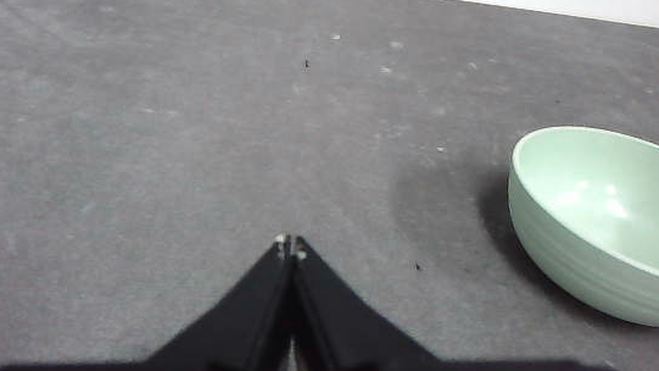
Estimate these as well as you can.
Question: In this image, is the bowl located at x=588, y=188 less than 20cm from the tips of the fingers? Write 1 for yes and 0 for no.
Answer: 0

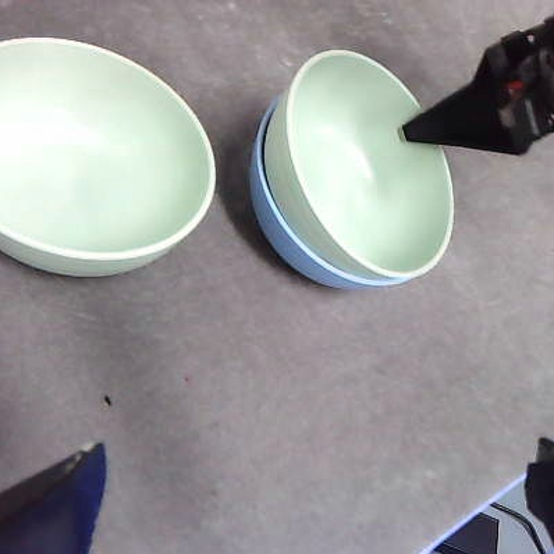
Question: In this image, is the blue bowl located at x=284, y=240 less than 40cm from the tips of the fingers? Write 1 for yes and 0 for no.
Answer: 1

